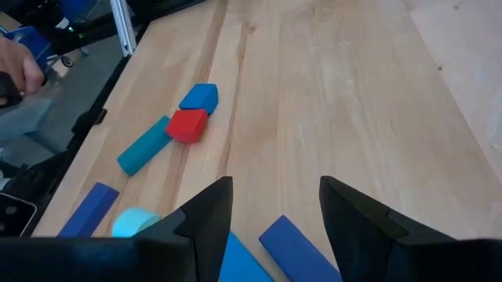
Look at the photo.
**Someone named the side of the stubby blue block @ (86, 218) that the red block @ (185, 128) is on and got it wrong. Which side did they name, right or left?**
left

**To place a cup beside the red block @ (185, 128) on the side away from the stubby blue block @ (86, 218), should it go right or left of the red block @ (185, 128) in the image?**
right

